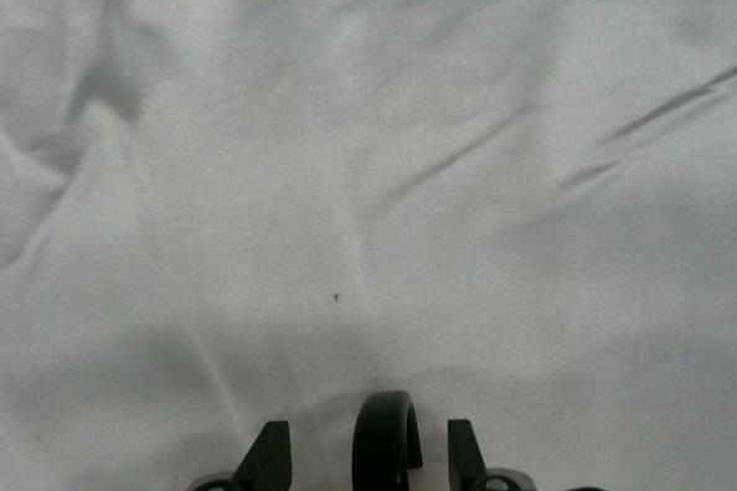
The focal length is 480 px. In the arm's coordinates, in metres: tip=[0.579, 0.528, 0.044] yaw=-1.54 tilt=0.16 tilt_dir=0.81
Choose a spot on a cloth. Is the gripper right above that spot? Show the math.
Cloth: at (489, 192)
Going straight down, the gripper lands at: (368, 440)
Gap right in the picture ≈ 0.046 m
Gap up in the picture ≈ 0.090 m
Picture right, in the arm's axes = (cos(yaw), sin(yaw)) = (cos(-1.54), sin(-1.54)) = (0.031, -1.000)
Picture up, in the arm's axes = (-sin(yaw), cos(yaw)) = (1.000, 0.031)
Move = gap right × picture right + gap up × picture up = 0.046 × (0.031, -1.000) + 0.090 × (1.000, 0.031) = (0.091, -0.043) m
Target = tip + move = (0.579, 0.528) + (0.091, -0.043) = (0.670, 0.485) m
Distance to move = √(0.091² + (-0.043)²) = 0.101 m
Lined up (within 0.02 m)? 0.101 ≥ 0.02, so no
